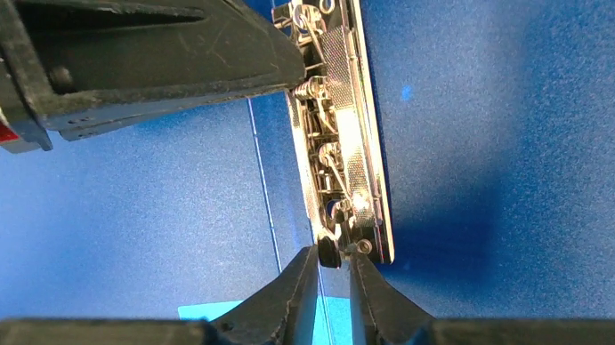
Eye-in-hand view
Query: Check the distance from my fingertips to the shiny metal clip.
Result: ~0.06 metres
